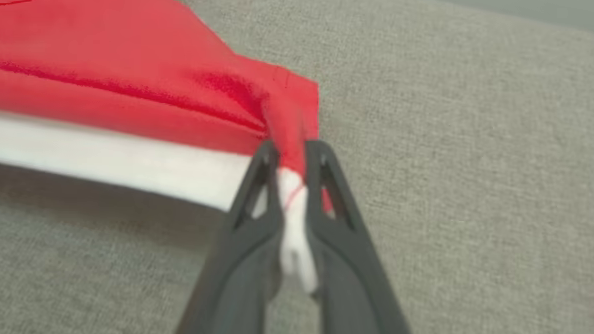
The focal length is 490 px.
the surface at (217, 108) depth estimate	160 mm
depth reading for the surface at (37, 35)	202 mm
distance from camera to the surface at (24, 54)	178 mm
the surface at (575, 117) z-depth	233 mm
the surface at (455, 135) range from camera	218 mm
